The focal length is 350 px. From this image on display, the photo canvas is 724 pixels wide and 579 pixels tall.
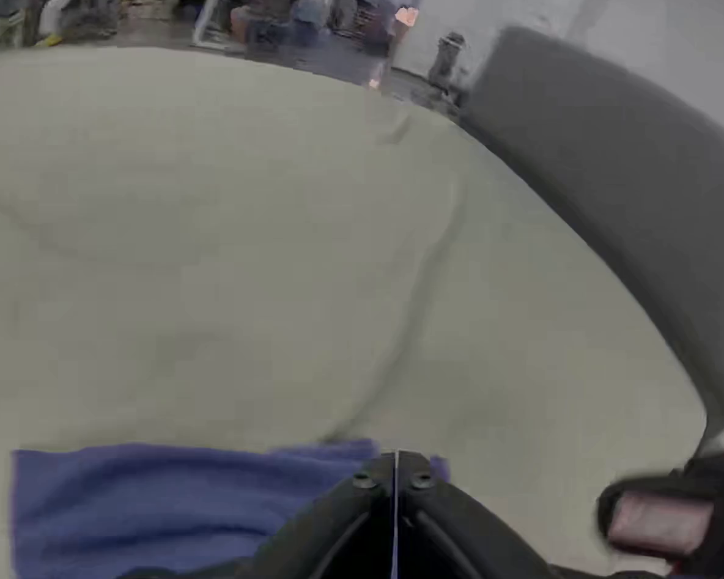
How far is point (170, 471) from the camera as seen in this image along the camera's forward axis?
0.172m

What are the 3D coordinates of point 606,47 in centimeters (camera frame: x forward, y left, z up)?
(486.2, -490.6, 515.0)

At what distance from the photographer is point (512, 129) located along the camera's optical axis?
1.079 m

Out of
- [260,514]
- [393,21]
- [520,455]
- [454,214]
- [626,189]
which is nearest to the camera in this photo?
[260,514]

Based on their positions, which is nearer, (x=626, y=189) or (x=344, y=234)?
(x=344, y=234)

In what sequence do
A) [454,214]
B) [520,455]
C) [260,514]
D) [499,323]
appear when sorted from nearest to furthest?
[260,514], [520,455], [499,323], [454,214]

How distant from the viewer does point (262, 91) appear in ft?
2.470

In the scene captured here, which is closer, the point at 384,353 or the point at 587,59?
the point at 384,353

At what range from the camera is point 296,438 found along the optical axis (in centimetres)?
22.5

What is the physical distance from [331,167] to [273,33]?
4219 mm

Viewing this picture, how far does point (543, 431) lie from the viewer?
30.5 cm

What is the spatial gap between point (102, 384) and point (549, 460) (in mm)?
389

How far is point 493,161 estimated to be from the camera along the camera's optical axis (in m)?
1.043

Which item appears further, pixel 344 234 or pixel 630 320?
pixel 630 320

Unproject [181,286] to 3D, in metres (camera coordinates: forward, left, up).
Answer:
(0.282, 0.158, 0.004)

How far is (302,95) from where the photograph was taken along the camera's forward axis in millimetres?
821

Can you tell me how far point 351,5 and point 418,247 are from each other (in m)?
7.475

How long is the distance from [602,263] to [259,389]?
34.83 inches

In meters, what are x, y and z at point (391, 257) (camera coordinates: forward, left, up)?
(0.421, -0.036, 0.040)

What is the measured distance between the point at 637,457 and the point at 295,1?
5.047 m

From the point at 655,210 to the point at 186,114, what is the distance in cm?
105.7

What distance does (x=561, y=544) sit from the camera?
0.216 meters

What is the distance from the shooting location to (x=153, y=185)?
0.361 meters
